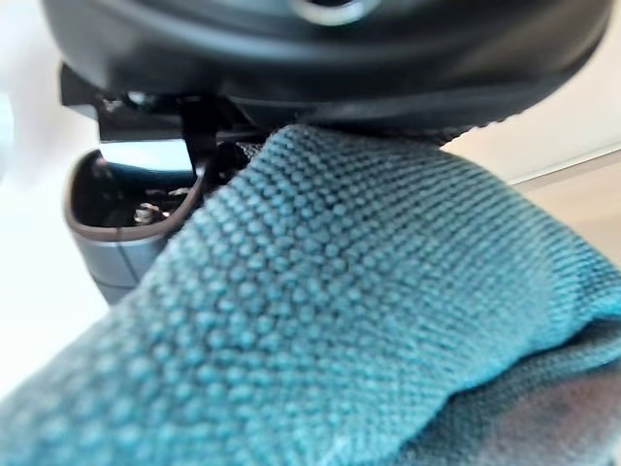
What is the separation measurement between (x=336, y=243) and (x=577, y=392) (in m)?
0.065

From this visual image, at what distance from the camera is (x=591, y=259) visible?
0.239ft

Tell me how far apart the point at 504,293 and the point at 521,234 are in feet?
0.045

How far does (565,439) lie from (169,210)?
10.0 cm

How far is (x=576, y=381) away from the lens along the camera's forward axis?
6.5 centimetres

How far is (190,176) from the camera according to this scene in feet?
0.221

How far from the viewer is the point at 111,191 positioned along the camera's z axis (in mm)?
68

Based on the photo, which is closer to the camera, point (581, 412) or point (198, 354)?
point (198, 354)

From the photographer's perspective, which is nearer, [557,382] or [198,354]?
[198,354]

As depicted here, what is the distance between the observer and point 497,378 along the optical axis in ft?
0.214

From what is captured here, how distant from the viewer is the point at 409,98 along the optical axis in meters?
0.054

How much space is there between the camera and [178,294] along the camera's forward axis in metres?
0.045

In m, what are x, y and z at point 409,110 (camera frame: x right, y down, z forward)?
(0.018, -0.024, 0.056)

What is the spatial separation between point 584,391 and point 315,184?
0.075 metres

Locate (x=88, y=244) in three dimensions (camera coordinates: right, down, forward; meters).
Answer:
(-0.048, 0.002, 0.062)

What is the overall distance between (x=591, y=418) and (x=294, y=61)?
9.4 cm

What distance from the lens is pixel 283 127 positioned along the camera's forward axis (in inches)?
2.42

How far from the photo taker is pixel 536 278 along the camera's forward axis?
6.4 centimetres

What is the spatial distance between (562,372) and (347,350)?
0.178 ft

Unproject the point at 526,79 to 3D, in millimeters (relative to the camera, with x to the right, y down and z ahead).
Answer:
(37, -28, 52)
